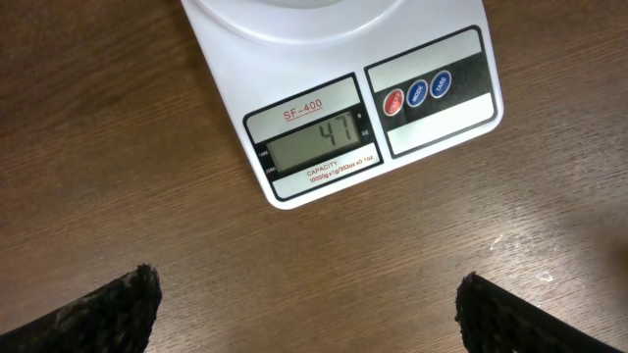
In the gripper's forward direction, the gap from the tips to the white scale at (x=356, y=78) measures 114 mm.
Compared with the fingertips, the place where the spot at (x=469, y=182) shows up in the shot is higher.
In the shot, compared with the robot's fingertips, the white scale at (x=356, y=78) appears higher.
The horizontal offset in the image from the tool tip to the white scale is 24 mm right.
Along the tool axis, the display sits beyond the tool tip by 107 mm.
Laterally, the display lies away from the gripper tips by 10 mm right.
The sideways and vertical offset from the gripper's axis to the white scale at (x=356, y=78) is 24 mm right and 43 mm up.
